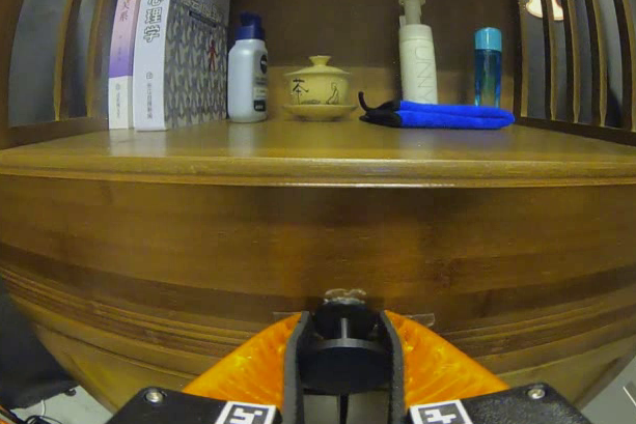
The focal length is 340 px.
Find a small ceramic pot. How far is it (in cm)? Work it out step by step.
Location: (318, 84)
Opposite edges: (288, 80), (348, 79)
Size in pixels = √((348 - 288)² + (80 - 79)²) = 60 px
Actual size ≈ 6.6 cm
Depth = focal length × actual size / size in pixels = 340 × 6.6 / 60 = 37.4 cm
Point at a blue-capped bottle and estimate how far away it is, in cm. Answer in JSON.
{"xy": [488, 35], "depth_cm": 35.3}
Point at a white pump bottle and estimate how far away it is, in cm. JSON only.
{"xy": [414, 32], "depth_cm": 37.2}
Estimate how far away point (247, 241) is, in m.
0.135
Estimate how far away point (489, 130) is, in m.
0.314
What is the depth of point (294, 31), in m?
0.445
